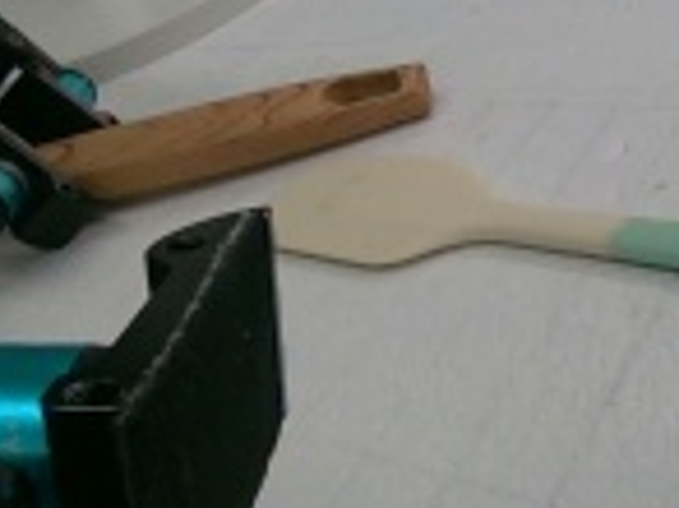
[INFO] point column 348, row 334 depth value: 22.2 centimetres
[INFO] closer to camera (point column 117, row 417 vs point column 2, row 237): Point column 117, row 417
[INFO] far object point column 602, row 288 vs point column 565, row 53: Point column 565, row 53
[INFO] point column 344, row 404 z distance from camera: 20.4 centimetres
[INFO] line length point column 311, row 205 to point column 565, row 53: 8.8 centimetres
